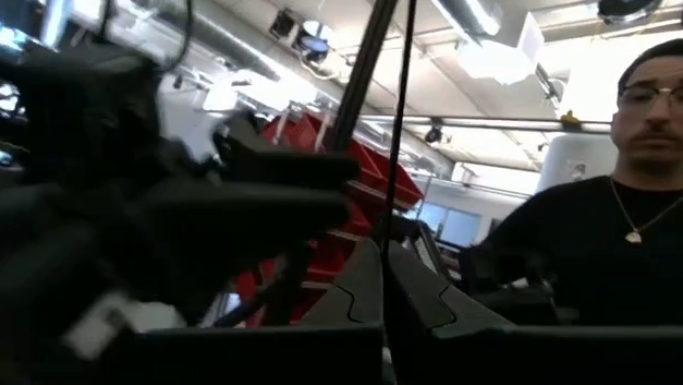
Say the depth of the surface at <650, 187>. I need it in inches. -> 26.6 inches.
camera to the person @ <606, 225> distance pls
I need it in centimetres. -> 68.7 centimetres.
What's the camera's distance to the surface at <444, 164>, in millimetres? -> 4476 millimetres.
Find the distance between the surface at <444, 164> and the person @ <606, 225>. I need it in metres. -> 3.894 metres.
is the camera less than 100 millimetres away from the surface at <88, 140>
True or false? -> False.
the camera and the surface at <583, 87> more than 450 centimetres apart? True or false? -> False.
